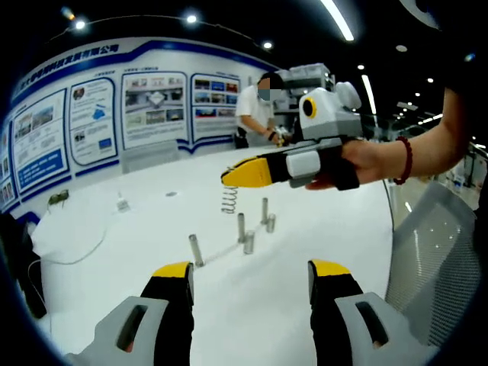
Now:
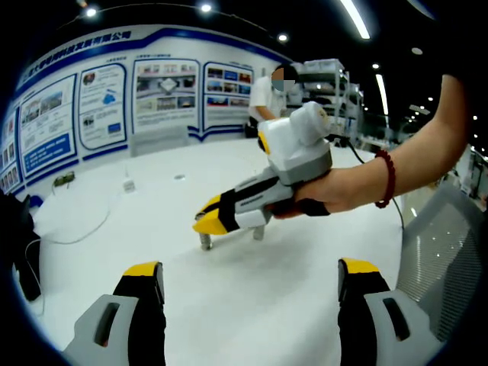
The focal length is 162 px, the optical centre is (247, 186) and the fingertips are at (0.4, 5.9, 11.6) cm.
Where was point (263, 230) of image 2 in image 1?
[252, 245]
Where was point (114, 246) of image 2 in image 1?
[115, 266]
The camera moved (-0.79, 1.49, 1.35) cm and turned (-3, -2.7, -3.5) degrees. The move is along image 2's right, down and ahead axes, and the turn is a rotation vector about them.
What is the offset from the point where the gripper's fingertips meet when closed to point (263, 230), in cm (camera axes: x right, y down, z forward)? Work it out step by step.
Match in image 1: (252, 245)
Lens distortion: small
Corrected for the turn = (252, 245) rotated by (3, 2.7, 3.5) degrees = (256, 236)
Parallax in x = 256 − 263 = -7 px, too small to triangulate
Estimated depth ≈ 25.2 cm
Right of the camera ≈ 2.5 cm
Down from the camera ≈ 7.0 cm
From the fingertips = (right, down, depth) − fingertips = (2.5, 7.0, 25.2) − (0.4, 5.9, 11.6) = (2.1, 1.1, 13.6) cm
Would closing now pinch that exact spot? no
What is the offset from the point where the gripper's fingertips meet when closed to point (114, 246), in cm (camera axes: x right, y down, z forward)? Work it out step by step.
Match in image 1: (115, 266)
Lens distortion: too large to triangulate
Estimated depth ≈ 19.7 cm
Right of the camera ≈ -23.2 cm
Down from the camera ≈ 10.5 cm
From the fingertips = (right, down, depth) − fingertips = (-23.2, 10.5, 19.7) − (0.4, 5.9, 11.6) = (-23.6, 4.6, 8.1) cm
Would closing now pinch that exact spot? no
